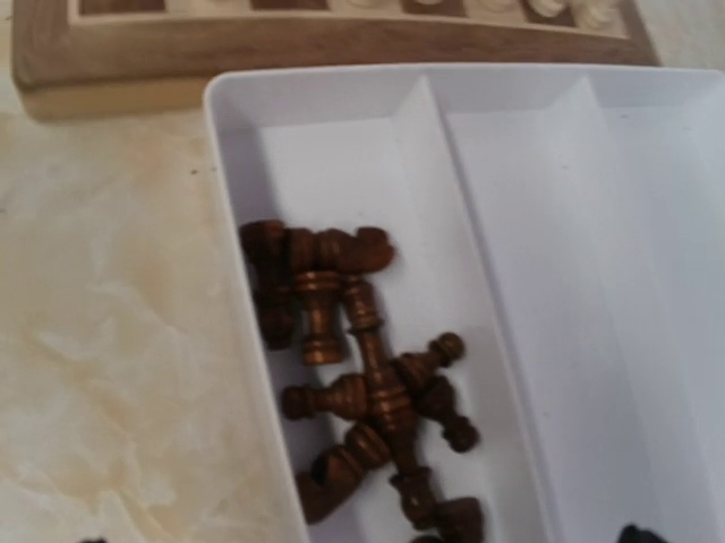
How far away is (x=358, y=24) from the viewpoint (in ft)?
0.68

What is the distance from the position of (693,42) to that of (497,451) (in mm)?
286

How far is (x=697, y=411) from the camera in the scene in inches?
9.70

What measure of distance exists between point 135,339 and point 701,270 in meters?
0.26

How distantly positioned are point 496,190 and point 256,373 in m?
0.13

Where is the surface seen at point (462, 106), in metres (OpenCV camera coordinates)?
(0.045, -0.070, 0.237)

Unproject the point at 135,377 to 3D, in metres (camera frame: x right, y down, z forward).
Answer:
(-0.072, 0.034, 0.180)

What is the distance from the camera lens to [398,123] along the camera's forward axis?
227mm

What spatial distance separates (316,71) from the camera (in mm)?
188

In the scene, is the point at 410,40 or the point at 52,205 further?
the point at 410,40

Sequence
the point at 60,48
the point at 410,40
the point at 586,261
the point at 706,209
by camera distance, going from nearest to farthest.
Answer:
the point at 60,48 → the point at 410,40 → the point at 586,261 → the point at 706,209

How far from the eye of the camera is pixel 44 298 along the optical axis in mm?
176

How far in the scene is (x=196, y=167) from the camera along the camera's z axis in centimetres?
20.2

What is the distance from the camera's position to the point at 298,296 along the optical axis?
19.4 cm

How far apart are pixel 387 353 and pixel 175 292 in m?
0.08

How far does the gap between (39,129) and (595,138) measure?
0.22 m

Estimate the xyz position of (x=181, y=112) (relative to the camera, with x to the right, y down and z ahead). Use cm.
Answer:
(-6.5, -5.9, 20.5)

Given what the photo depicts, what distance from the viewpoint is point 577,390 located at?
22.7cm

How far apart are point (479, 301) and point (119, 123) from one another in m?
0.14

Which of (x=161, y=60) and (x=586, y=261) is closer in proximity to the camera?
(x=161, y=60)

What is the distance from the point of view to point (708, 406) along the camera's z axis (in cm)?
24.9

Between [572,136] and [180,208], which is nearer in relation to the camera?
[180,208]

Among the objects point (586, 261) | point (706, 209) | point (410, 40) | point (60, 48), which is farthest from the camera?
point (706, 209)
